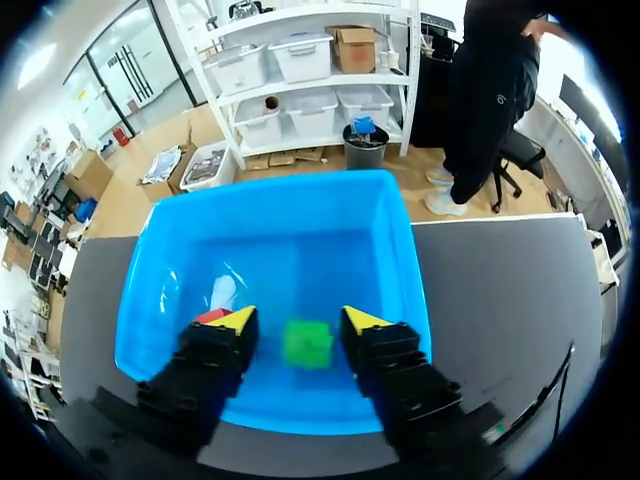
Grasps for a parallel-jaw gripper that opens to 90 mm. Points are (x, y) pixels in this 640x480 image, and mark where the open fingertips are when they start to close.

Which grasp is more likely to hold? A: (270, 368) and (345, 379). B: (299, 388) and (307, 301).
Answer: B

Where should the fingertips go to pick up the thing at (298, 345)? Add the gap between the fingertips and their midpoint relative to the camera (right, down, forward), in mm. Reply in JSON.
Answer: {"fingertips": [[275, 342], [346, 345]], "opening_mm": 55, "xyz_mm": [2, 86, 147]}

